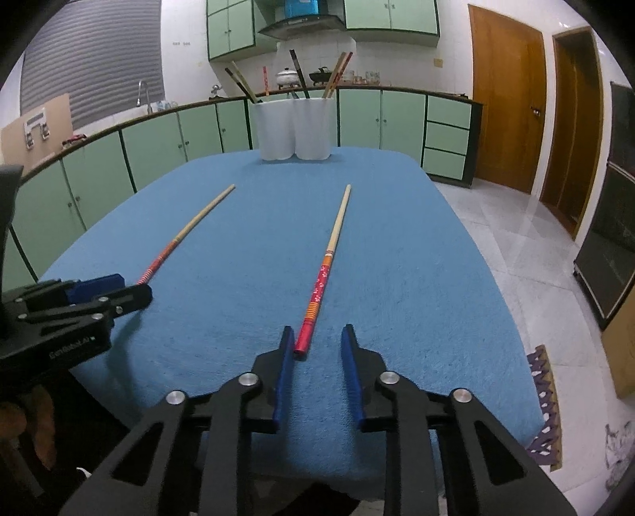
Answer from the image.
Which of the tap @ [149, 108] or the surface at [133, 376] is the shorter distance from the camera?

the surface at [133, 376]

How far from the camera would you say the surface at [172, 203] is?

31.3 cm

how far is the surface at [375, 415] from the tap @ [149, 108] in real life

238.9 cm

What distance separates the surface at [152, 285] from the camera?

16.8 cm

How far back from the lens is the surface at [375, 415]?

6.2 cm

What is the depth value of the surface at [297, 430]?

9.1 cm

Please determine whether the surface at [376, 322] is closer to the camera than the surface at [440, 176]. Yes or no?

yes

